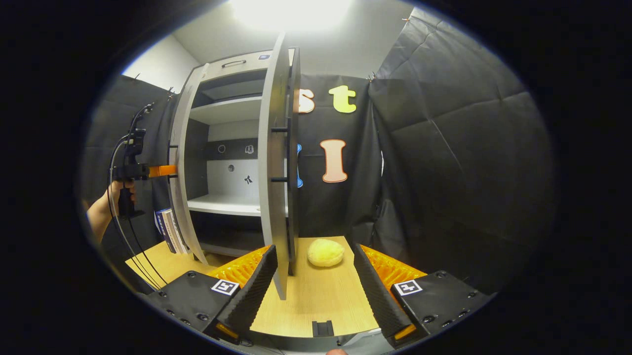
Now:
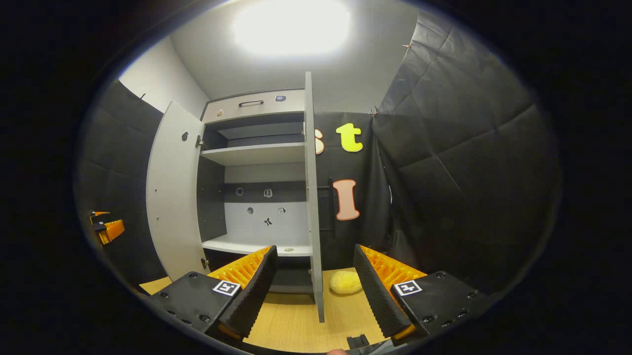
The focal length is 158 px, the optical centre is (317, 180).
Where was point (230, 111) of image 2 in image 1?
[213, 72]
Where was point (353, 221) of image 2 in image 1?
[340, 184]
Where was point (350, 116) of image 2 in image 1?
[345, 79]
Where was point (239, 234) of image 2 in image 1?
[219, 194]
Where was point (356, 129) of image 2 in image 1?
[351, 91]
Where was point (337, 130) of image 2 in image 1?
[330, 91]
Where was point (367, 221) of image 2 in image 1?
[355, 185]
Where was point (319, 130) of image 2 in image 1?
[310, 90]
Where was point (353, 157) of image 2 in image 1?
[345, 118]
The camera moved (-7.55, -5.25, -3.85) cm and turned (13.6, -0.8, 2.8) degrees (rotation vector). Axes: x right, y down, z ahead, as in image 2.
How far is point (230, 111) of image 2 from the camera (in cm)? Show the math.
Same point in image 1: (213, 72)
Lens distortion: too large to triangulate
Estimated depth ≈ 54.4 cm
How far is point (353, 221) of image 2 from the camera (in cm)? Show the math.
Same point in image 1: (340, 184)
Lens distortion: too large to triangulate
Estimated depth ≈ 106.0 cm
